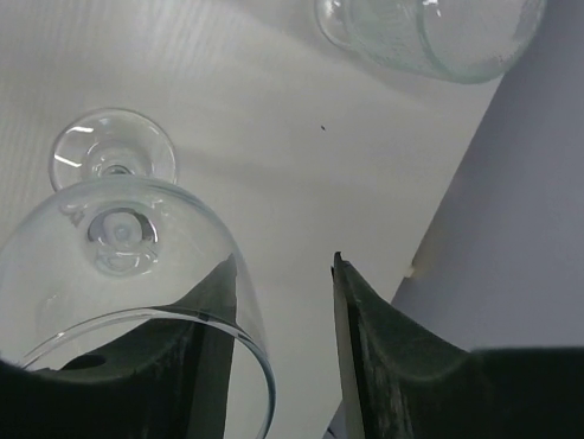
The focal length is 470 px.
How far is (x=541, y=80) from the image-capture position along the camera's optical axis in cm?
34.1

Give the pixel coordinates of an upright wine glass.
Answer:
[124,233]

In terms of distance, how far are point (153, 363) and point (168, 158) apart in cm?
22.2

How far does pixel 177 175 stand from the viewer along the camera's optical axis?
0.286 m

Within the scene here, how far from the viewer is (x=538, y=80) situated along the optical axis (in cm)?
34.4

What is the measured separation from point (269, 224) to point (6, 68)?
0.573ft

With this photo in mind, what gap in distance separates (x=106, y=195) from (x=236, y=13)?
0.422ft

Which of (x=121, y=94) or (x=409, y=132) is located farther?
(x=409, y=132)

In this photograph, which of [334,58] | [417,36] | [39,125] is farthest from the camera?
[334,58]

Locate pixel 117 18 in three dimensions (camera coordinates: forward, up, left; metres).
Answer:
(0.239, 0.104, 0.090)

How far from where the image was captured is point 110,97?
0.254 meters

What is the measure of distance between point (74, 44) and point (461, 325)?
321 mm

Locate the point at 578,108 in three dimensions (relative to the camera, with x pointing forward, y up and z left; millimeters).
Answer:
(313, 77, -199)

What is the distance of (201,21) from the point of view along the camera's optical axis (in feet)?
0.835

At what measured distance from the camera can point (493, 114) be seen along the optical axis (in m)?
0.372

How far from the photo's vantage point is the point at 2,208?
25.7cm

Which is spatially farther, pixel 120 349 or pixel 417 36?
pixel 417 36

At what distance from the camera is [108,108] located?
25.6 centimetres
